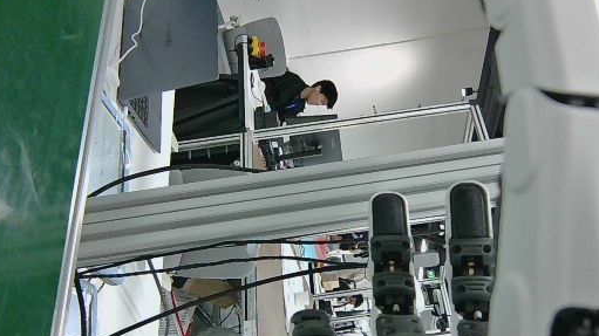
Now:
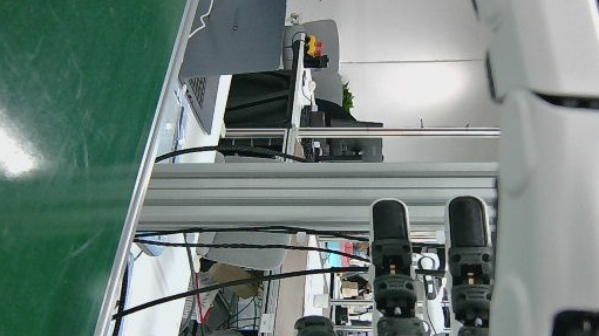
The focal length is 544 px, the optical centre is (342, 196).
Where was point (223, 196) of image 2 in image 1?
[168, 218]
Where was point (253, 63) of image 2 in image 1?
[193, 75]
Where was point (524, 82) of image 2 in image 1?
moved
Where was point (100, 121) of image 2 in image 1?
[17, 169]
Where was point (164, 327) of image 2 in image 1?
out of view
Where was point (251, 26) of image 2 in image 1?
[184, 38]
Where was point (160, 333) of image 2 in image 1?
out of view
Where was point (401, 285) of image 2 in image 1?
moved
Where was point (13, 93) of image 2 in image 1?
out of view
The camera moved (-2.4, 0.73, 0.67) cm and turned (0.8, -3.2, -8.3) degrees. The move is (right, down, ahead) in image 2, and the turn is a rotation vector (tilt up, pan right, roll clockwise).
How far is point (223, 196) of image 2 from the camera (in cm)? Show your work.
Same point in image 1: (168, 218)
Lens distortion: small
With the camera's turn undone = (168, 218) rotated by (-0.8, 3.2, 8.3) degrees = (199, 202)
Disparity in x = 199 - 223 = -24 px
Pixels from centre = 199 - 342 = -143 px
Depth = (focal length * move right - pixels from centre * move ahead) / disparity = (544 * (-2.4) - (-143) * 0.67) / (-24) = (-1305.6 - (-95.81)) / (-24) = -1209.79 / (-24) = 50.4 cm
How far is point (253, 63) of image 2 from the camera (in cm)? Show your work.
Same point in image 1: (193, 75)
Lens distortion: small
With the camera's turn undone = (193, 75) rotated by (-0.8, 3.2, 8.3) degrees = (244, 67)
Disparity in x = 244 - 253 = -9 px, too small to triangulate
Depth ~ 116.3 cm
